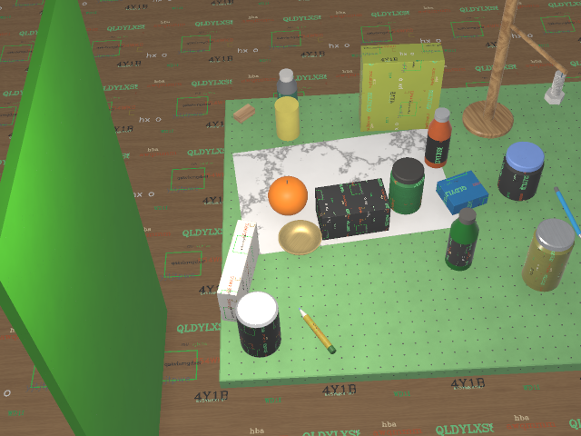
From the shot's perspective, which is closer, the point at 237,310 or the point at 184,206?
the point at 237,310

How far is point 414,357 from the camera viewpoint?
1.455 metres

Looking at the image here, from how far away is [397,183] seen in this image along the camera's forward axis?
1593 mm

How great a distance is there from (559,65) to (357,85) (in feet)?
5.747

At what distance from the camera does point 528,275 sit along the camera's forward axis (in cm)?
151.4

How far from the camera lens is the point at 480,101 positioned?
1835 mm

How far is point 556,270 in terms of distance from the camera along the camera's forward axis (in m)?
1.471

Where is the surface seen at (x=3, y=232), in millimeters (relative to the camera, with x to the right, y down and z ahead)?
(-415, 22, 1186)

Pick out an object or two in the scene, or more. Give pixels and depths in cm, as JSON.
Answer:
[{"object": "jar", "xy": [406, 185], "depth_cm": 158.7}, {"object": "bottle", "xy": [462, 241], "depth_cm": 149.5}]

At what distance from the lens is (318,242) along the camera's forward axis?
1.607 metres

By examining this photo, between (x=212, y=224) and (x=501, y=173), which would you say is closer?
(x=501, y=173)

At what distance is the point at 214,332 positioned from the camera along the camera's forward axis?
253.9cm

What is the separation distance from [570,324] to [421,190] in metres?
0.374

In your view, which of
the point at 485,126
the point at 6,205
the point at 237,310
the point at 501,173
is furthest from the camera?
the point at 485,126

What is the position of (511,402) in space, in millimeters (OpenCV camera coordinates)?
(634, 530, 2356)

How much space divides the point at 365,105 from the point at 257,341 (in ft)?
1.969

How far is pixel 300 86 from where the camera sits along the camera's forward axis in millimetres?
3224

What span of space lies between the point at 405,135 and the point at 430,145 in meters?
0.116
